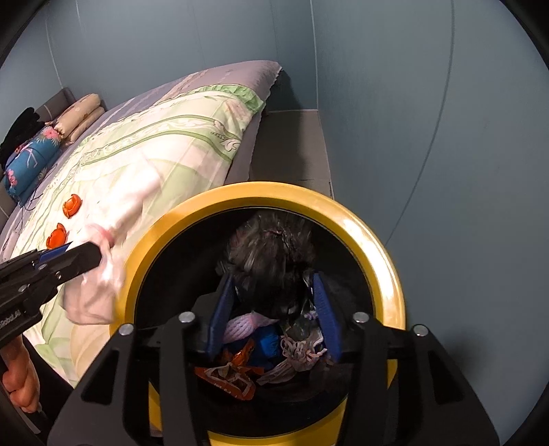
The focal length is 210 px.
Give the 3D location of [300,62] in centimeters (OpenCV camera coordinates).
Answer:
(19.3, -116.4, 120.7)

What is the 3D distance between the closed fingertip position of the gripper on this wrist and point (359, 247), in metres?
0.09

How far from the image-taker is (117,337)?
0.181 ft

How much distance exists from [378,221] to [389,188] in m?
0.08

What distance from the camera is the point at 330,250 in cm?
21.5

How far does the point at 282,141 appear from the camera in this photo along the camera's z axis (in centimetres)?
126.0

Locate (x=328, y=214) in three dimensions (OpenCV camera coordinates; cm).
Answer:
(5.2, -0.8, 20.0)

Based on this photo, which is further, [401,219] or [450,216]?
[401,219]

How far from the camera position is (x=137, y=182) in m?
0.31

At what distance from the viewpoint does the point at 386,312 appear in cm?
13.7

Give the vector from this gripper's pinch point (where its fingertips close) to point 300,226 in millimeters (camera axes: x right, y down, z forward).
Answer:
(26, -32, 95)

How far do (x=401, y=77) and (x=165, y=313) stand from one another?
1.408 feet

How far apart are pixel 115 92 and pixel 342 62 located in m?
2.10

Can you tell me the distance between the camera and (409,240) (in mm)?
232

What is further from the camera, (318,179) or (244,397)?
(318,179)

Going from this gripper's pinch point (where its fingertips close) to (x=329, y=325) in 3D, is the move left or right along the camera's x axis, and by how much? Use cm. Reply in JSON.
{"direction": "right", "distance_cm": 2.2}

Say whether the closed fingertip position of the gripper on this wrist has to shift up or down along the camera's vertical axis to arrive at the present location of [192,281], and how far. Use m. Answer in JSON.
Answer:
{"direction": "down", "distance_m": 0.041}

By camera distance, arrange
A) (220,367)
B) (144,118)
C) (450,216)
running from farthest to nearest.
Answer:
(144,118) → (220,367) → (450,216)

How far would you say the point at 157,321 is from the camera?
0.20 m

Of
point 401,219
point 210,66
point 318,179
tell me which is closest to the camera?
point 401,219

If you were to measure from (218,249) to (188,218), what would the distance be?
0.06 meters

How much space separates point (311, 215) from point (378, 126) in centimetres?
24.7

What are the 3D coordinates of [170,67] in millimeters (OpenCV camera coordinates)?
(-853, -1275, 1223)

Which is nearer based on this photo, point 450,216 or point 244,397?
point 450,216

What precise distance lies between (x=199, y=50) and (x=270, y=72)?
684 millimetres

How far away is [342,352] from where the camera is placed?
0.06 m

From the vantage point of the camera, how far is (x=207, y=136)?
0.43 metres
